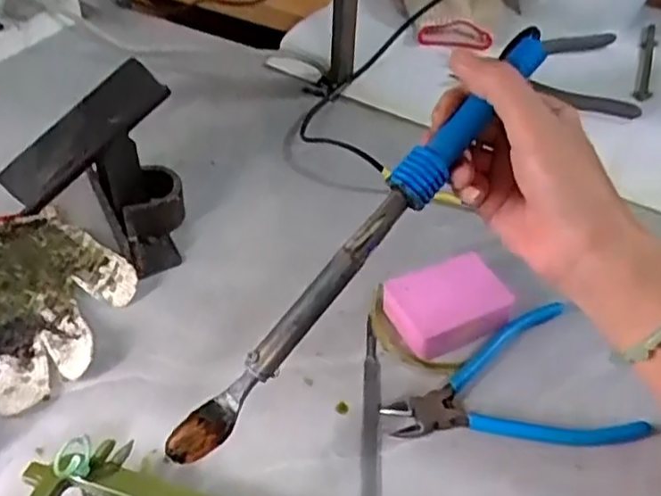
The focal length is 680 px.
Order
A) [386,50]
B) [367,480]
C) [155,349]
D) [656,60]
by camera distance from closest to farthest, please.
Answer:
[367,480] → [155,349] → [656,60] → [386,50]

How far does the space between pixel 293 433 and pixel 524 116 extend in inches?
8.95

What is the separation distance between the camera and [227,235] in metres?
0.553

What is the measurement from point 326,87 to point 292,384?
399 mm

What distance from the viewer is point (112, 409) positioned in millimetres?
431

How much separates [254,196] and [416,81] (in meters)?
0.350

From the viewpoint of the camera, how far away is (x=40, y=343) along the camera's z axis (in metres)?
0.466

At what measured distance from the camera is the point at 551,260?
1.176 ft

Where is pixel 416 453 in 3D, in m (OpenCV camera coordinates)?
(0.050, 0.121, 0.399)

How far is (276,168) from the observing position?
0.624m

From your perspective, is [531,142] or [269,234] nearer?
[531,142]

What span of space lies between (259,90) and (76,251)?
31.4 centimetres

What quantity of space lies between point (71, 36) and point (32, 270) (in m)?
0.418

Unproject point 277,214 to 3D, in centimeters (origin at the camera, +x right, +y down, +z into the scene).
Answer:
(-4.4, -2.8, 56.8)

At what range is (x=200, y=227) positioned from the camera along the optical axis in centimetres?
55.6

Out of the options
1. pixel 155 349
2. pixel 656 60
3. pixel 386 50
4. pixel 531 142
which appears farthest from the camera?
pixel 386 50

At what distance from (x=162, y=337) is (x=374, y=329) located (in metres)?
0.148

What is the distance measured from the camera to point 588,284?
1.152 ft

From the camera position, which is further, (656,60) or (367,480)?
(656,60)

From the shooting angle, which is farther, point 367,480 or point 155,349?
point 155,349

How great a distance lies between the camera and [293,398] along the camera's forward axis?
0.432 metres

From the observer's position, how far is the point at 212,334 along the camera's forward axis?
0.480 m

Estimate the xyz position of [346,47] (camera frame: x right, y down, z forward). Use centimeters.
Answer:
(1.7, -21.8, 73.9)
